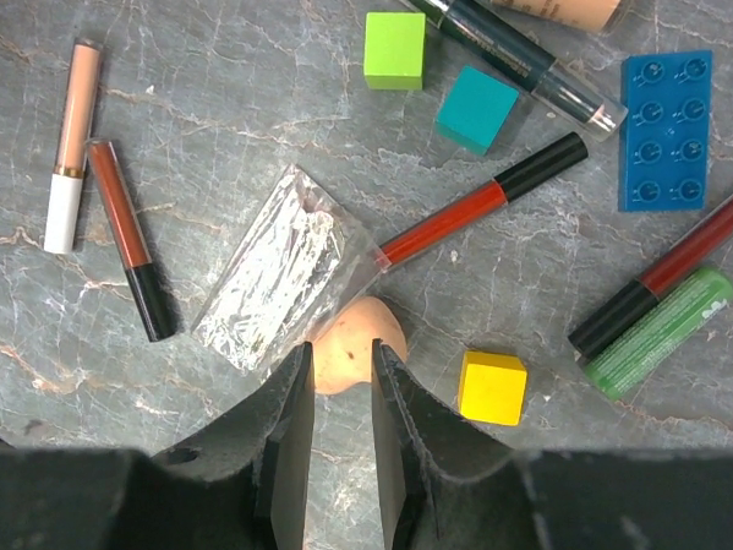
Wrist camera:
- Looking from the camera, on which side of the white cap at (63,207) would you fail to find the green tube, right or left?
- Left.
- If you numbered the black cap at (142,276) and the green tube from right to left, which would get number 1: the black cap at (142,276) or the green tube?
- The green tube.
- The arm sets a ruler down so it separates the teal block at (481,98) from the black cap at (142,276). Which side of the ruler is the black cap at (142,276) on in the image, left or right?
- Left.
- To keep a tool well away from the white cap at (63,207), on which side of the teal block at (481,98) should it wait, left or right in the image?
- Right.
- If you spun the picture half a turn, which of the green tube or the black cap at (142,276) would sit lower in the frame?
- The black cap.
